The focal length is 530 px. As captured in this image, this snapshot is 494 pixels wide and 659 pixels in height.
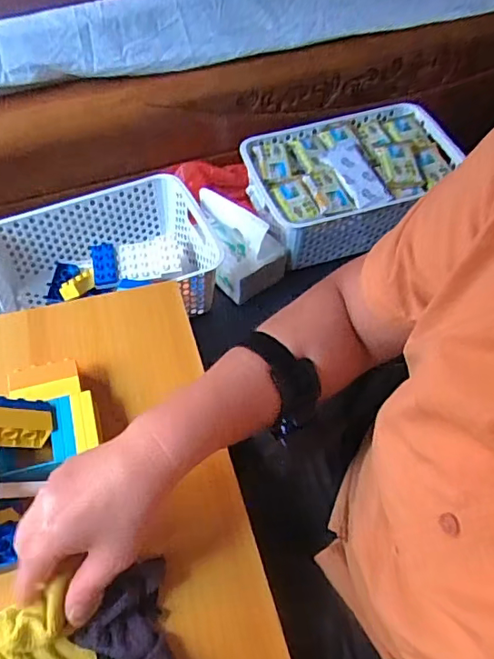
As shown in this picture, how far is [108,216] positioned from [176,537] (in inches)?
21.31

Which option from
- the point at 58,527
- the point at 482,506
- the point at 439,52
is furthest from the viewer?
the point at 439,52

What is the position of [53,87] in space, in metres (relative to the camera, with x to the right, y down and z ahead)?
(-0.297, -0.365, 0.823)

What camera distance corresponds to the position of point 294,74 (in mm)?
906

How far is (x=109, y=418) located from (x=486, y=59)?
3.091 ft

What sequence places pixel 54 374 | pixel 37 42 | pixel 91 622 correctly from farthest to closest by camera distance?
pixel 37 42
pixel 54 374
pixel 91 622

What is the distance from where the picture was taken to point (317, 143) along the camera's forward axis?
0.897 metres

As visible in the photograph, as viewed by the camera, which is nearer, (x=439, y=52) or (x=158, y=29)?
(x=158, y=29)

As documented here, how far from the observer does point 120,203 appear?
81.6 centimetres

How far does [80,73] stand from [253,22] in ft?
0.914

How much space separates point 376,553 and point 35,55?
79.0 cm

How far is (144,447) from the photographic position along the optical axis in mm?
359

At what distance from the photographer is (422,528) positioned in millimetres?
315

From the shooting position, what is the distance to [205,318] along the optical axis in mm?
813

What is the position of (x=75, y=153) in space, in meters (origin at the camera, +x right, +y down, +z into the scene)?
(-0.268, -0.272, 0.837)

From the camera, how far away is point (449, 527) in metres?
0.295

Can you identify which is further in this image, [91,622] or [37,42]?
[37,42]

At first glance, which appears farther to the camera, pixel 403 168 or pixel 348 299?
pixel 403 168

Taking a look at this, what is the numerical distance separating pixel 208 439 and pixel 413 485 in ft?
0.466

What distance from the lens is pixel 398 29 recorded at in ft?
3.071

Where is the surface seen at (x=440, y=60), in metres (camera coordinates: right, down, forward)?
(0.327, -0.453, 0.975)

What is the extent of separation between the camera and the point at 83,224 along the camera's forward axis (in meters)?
0.807

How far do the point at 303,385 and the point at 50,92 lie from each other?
0.671 metres
